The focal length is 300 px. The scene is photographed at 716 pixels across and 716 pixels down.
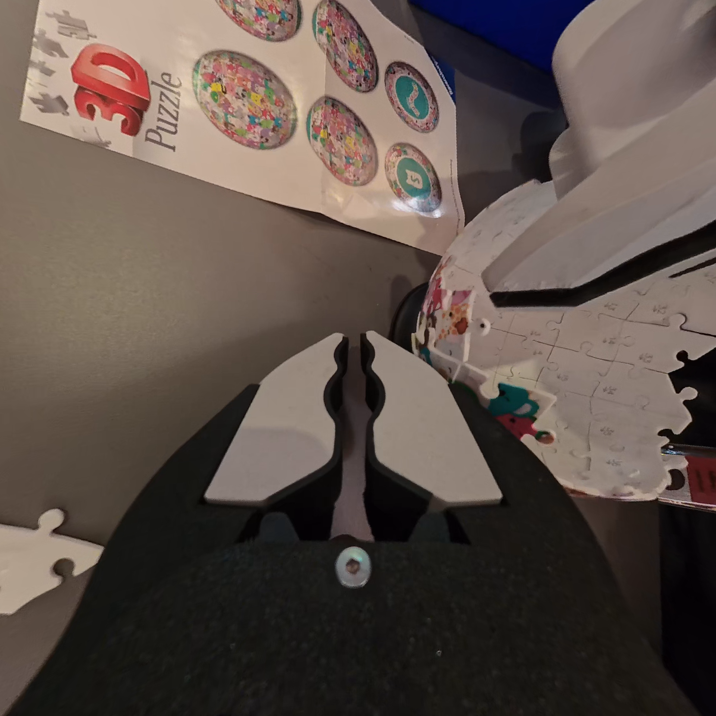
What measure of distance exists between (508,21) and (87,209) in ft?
1.048

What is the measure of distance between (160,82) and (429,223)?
0.147 m

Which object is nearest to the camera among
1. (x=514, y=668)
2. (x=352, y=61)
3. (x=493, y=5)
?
(x=514, y=668)

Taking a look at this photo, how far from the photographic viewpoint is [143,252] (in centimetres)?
11.4

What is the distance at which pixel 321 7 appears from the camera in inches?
6.40

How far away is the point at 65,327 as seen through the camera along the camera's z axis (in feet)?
0.332

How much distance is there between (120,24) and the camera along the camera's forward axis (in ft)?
0.386

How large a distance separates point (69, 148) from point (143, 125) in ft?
0.091

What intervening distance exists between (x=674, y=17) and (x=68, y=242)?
0.568 feet

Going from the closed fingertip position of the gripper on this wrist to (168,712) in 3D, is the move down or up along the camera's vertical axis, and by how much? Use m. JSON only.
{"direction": "down", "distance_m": 0.052}

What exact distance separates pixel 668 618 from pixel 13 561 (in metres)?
0.515

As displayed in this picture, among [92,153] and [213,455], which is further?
[92,153]

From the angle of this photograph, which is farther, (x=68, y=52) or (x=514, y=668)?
(x=68, y=52)

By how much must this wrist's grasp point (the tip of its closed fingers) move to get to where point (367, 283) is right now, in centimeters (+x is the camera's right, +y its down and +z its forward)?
(0.6, -3.1, 2.2)

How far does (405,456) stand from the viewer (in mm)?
72

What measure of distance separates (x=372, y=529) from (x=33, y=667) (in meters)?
0.121

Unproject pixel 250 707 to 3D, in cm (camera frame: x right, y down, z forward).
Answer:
(-1.3, 4.2, 3.6)

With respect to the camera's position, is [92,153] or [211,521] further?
[92,153]

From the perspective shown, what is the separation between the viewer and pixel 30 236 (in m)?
0.099

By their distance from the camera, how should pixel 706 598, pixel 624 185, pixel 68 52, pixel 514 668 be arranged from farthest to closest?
pixel 706 598 > pixel 68 52 > pixel 624 185 > pixel 514 668

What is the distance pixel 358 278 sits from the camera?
6.40 inches

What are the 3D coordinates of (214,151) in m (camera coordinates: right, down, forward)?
(-0.062, -0.090, 0.131)

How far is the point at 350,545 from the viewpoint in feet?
0.171

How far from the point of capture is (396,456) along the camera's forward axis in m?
0.072

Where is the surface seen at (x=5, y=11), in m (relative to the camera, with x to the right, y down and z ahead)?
(-0.119, -0.117, 0.101)

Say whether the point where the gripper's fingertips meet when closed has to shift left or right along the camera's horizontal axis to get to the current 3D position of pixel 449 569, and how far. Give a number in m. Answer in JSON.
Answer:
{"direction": "right", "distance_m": 0.016}

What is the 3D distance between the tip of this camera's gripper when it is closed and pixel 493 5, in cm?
27.2
